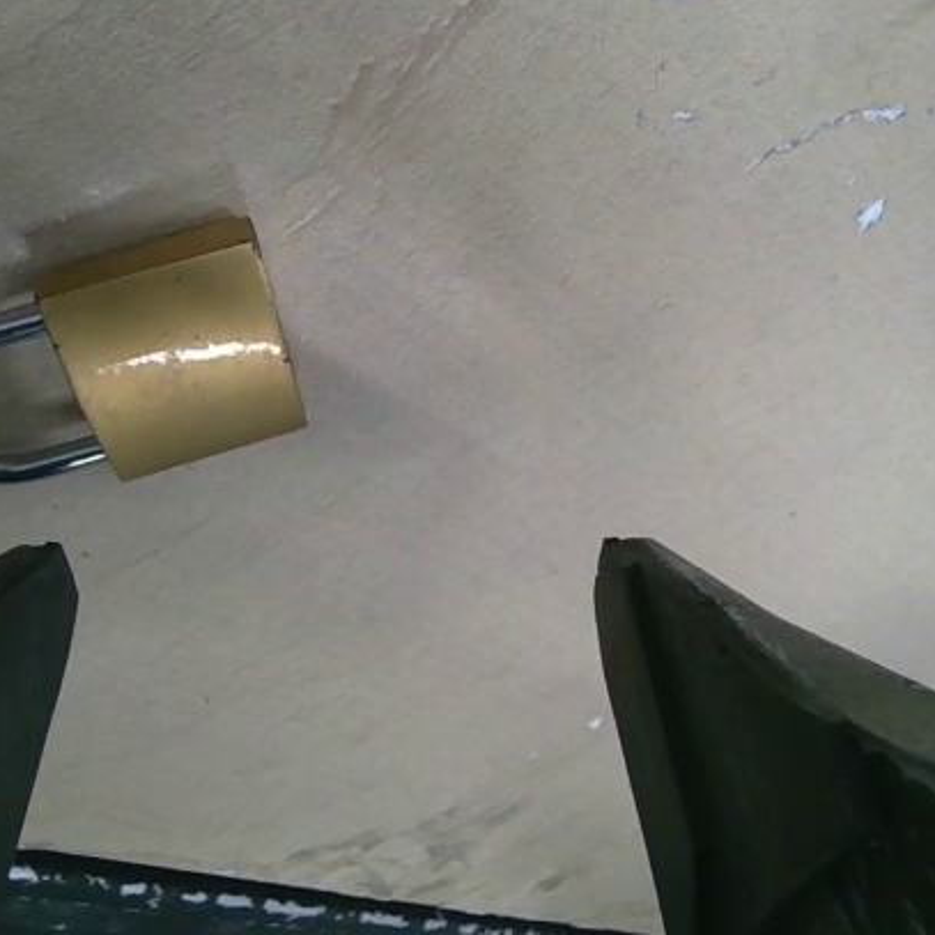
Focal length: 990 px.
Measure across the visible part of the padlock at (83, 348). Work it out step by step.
Real span ≈ 3.3 cm
Endpoints: (60, 269), (120, 476)
Apparent span = √((120 - 60)² + (476 - 269)²) = 216 px
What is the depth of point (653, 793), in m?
0.128
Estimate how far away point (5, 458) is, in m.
0.155
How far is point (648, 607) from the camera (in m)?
0.129
